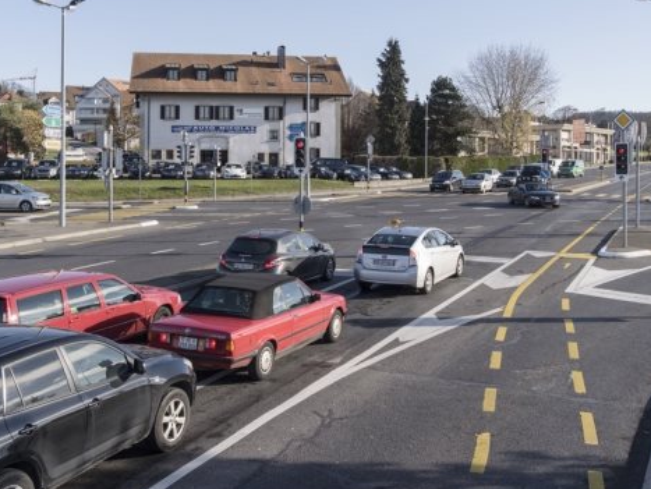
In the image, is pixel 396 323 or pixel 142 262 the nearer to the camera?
pixel 396 323

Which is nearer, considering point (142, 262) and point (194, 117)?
point (142, 262)

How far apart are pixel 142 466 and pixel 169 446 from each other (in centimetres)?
41

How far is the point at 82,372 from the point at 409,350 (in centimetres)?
648

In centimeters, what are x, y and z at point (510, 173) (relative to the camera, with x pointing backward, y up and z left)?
(-6883, 634, -1651)

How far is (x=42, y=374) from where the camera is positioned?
21.7ft

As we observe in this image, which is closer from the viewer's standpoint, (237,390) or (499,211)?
(237,390)

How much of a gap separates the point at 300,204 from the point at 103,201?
1196 inches

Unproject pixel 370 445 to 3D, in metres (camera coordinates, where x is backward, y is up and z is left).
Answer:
(-8.22, -2.11, -0.47)

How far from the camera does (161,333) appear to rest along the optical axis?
10422 millimetres

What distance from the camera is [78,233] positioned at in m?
31.8

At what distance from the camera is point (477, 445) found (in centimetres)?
825

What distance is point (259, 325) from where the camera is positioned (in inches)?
418

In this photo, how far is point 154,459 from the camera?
7854 millimetres

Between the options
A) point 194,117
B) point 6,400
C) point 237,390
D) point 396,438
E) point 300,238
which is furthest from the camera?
point 194,117

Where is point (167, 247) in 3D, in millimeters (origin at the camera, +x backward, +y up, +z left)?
(-26824, -93, 5459)

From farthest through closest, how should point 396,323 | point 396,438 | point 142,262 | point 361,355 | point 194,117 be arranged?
point 194,117, point 142,262, point 396,323, point 361,355, point 396,438

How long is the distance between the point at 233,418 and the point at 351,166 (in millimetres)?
66876

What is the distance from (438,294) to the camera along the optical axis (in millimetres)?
17562

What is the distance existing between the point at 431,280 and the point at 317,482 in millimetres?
10967

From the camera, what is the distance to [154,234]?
31615 millimetres

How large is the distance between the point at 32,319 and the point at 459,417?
5.76 metres

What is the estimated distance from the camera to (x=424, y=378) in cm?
1088
